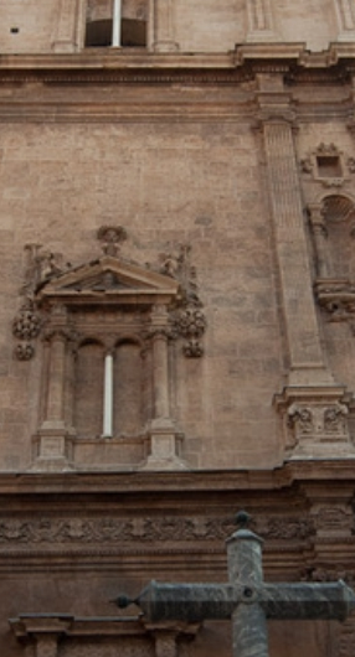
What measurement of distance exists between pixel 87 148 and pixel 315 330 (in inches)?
239

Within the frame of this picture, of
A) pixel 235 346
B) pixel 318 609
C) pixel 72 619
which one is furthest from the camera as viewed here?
pixel 235 346

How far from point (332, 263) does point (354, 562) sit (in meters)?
6.36

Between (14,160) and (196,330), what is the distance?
209 inches

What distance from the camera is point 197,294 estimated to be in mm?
20389

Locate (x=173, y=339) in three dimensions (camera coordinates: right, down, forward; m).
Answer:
(-0.07, 0.18, 19.68)

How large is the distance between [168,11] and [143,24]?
0.72 meters

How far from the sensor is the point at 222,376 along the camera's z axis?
1928 centimetres

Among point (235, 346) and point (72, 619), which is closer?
point (72, 619)

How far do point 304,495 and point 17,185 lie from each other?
8.41 metres

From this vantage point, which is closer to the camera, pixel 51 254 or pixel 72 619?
pixel 72 619

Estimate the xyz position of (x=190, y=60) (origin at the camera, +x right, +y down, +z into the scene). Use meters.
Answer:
(0.25, -5.30, 24.02)

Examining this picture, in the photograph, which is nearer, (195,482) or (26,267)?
(195,482)

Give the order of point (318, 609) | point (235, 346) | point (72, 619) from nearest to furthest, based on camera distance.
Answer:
1. point (318, 609)
2. point (72, 619)
3. point (235, 346)

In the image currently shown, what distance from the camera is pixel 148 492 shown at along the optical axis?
17224mm

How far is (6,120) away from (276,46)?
17.9 ft

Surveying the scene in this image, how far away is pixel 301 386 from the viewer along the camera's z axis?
729 inches

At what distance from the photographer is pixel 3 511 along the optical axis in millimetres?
17217

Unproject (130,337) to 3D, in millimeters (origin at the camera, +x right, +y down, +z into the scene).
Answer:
(-768, 157, 19794)

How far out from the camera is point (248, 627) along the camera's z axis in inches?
386

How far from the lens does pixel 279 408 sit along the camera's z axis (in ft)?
61.1

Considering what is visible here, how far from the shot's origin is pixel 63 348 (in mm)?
19349

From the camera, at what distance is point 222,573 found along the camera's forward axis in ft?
54.4
